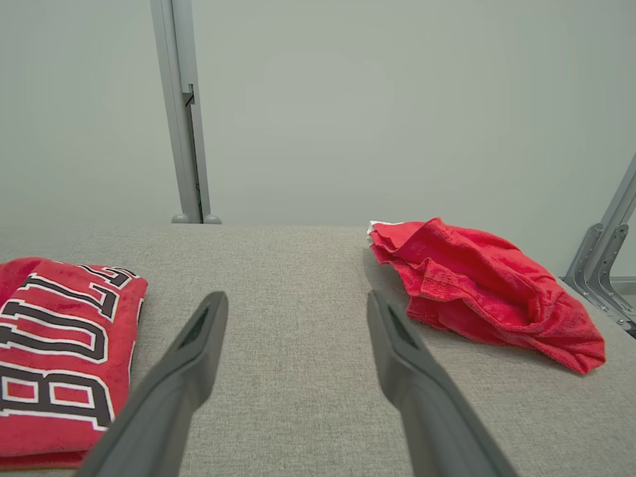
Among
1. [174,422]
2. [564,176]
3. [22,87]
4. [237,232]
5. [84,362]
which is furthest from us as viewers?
[564,176]

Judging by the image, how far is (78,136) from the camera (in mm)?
687

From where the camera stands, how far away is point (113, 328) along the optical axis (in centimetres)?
20.5

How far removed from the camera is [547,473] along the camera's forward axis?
0.606 feet

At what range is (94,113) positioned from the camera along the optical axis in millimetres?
673

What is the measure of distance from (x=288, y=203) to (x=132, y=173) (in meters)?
0.345

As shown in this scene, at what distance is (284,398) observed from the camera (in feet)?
0.682

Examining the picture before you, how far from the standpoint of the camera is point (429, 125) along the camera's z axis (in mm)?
751

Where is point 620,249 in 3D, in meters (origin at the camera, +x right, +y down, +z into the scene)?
(0.783, 0.028, 0.937)

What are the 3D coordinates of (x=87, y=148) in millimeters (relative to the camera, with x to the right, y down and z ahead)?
(-477, -187, 699)

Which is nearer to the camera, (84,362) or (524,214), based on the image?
(84,362)

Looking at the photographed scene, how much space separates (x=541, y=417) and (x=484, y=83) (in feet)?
2.224

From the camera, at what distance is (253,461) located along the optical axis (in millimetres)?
172

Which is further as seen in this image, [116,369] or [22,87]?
[22,87]

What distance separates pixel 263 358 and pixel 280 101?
23.01 inches

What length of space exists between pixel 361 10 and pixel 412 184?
0.349m

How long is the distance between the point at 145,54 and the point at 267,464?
0.720 meters

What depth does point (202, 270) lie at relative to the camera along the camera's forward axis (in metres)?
0.330

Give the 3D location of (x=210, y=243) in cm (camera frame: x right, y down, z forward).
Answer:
(-12.4, 0.6, 39.3)

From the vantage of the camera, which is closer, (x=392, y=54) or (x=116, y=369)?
(x=116, y=369)

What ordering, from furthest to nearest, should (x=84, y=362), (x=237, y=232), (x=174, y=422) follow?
(x=237, y=232) → (x=84, y=362) → (x=174, y=422)

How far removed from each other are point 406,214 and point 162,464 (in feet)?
2.672

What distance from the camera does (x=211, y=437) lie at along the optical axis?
0.180 m
